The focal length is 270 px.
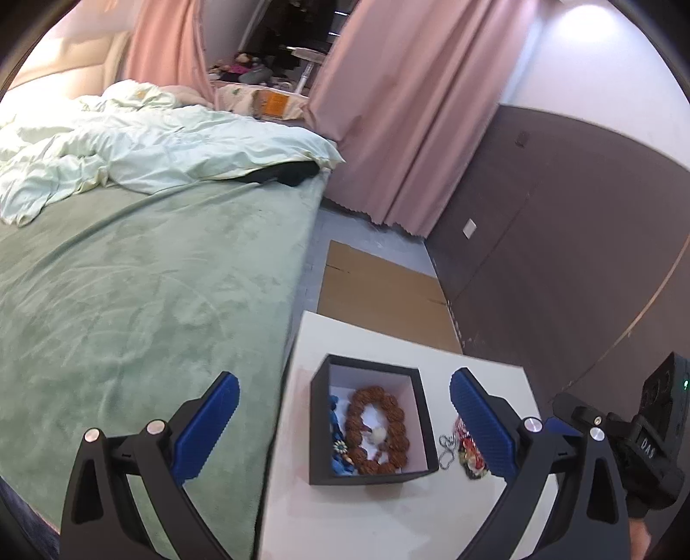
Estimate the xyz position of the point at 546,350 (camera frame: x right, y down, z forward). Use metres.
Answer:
(0.685, 0.189, 0.696)

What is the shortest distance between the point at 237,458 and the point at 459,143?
1748 millimetres

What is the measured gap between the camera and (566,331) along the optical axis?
634mm

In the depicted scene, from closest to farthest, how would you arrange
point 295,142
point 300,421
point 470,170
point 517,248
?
1. point 300,421
2. point 295,142
3. point 517,248
4. point 470,170

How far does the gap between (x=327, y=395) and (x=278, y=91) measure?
1806mm

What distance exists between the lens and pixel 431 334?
46.04 inches

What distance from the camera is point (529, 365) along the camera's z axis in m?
0.751

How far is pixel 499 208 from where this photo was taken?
1128 millimetres

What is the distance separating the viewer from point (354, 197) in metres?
1.644

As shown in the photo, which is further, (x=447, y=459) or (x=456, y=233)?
(x=456, y=233)

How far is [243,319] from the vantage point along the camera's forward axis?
0.312 m

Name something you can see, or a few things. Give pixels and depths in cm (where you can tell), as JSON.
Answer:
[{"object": "dark wall panel", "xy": [561, 259], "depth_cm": 71.5}, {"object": "white table", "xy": [388, 517], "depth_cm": 19.2}, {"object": "green blanket", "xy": [130, 302], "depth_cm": 25.0}, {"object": "black open box", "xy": [320, 431], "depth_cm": 21.0}, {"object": "brown bead bracelet", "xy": [390, 405]}]

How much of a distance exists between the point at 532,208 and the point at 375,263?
86.2 centimetres

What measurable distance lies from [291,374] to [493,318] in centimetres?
101.1

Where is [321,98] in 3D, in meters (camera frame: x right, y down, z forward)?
(-0.123, -1.032, 1.109)

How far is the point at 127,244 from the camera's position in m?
0.309

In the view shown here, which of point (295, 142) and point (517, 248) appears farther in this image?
point (517, 248)

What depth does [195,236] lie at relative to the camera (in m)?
0.385
